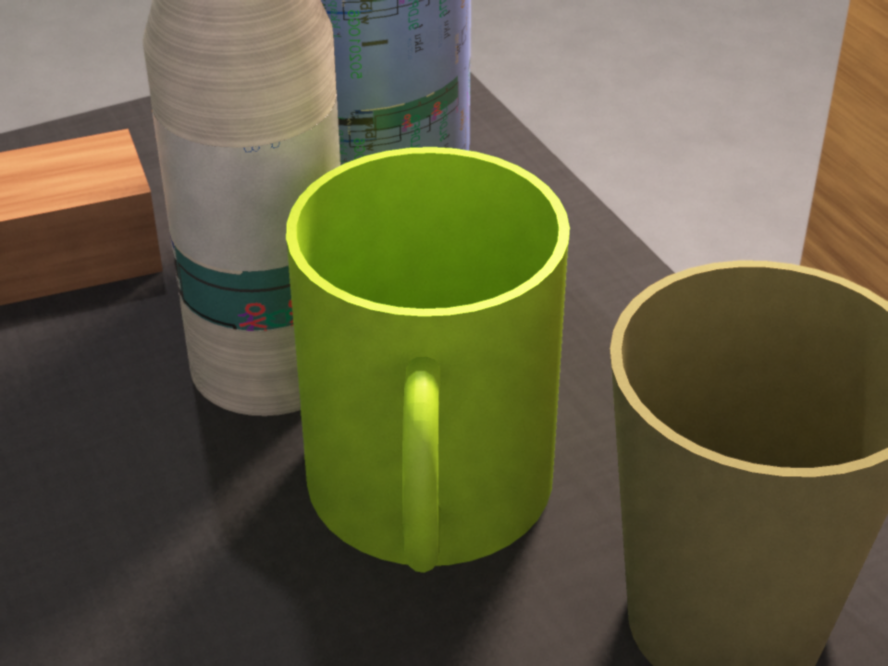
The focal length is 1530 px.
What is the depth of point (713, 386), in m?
0.463
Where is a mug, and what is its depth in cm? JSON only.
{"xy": [454, 356], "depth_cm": 43.9}
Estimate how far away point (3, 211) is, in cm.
58.0
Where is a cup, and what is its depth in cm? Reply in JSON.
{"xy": [756, 400], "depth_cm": 46.6}
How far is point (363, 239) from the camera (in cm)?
50.5
